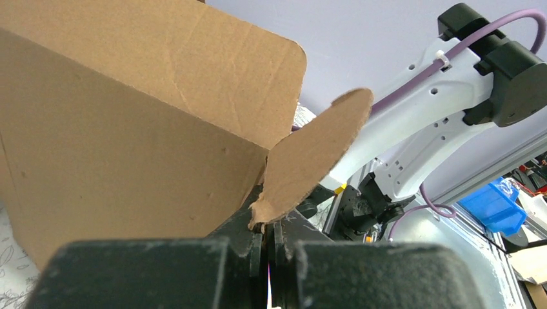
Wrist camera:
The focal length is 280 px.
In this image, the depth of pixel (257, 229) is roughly 86 millimeters.
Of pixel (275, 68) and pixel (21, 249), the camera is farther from pixel (21, 249).
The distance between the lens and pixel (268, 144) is 120 millimeters.
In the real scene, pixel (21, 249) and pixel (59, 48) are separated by 293 millimeters, point to point.
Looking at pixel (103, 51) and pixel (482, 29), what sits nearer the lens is pixel (103, 51).
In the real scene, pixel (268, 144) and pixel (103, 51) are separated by 82 millimeters, point to point.
